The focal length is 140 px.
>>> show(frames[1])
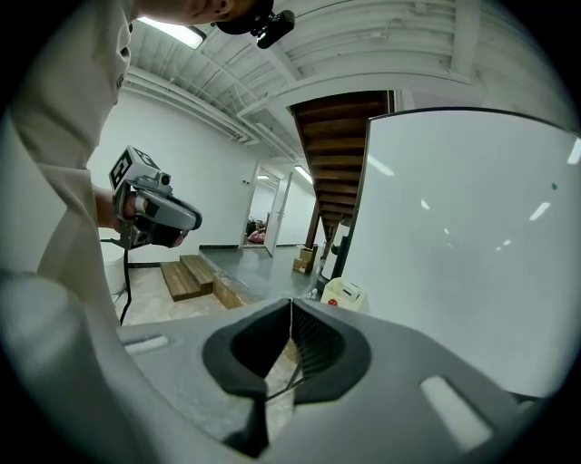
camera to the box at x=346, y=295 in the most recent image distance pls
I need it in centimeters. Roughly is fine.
39
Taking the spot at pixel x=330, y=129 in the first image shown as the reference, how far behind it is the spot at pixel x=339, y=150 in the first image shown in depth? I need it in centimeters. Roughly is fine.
26
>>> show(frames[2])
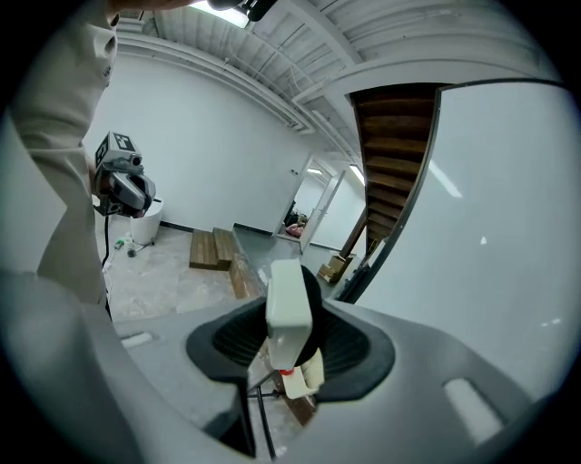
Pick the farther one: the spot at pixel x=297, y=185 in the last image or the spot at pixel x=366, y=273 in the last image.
spot at pixel x=297, y=185 in the last image
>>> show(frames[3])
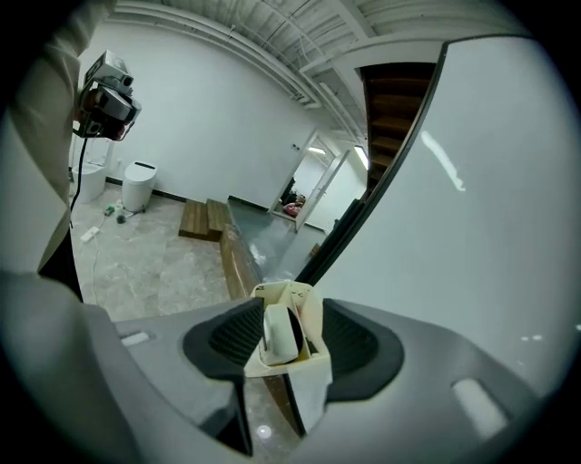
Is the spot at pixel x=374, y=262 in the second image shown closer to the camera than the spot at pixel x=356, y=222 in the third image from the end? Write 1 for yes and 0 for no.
1
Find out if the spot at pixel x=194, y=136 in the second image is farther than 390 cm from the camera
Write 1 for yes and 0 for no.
0
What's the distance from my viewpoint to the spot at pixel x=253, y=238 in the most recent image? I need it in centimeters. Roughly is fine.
174
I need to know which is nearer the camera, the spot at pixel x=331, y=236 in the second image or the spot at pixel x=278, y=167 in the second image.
spot at pixel x=278, y=167 in the second image
